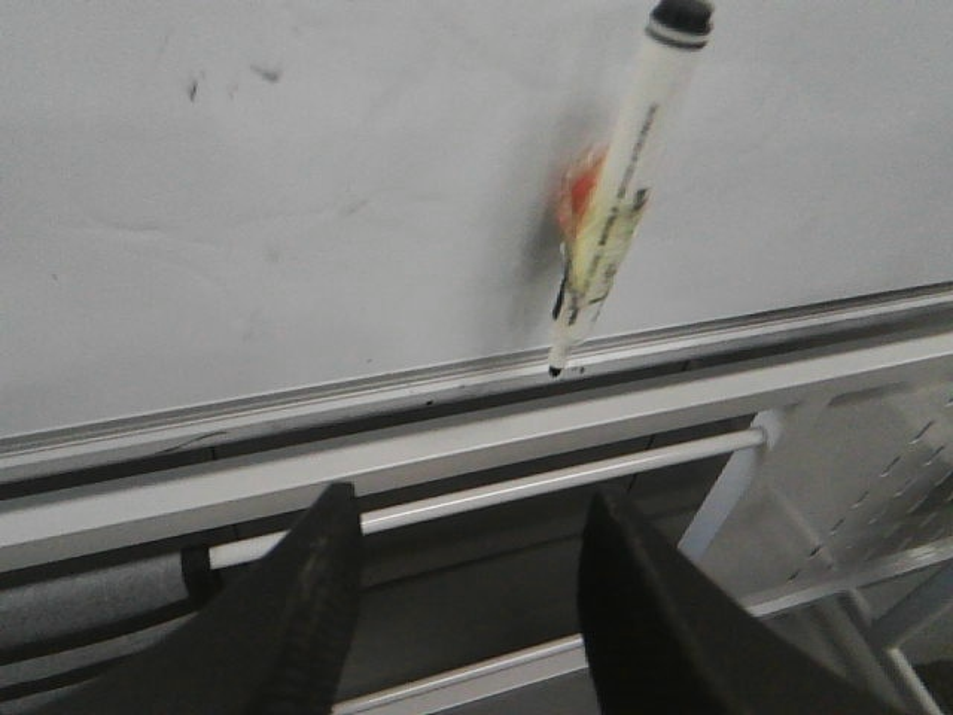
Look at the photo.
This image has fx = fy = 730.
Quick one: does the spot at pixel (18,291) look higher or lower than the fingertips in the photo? Higher.
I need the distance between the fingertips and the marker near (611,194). About 4.8 inches.
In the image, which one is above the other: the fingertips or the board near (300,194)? The board near (300,194).
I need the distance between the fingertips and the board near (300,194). About 4.9 inches.
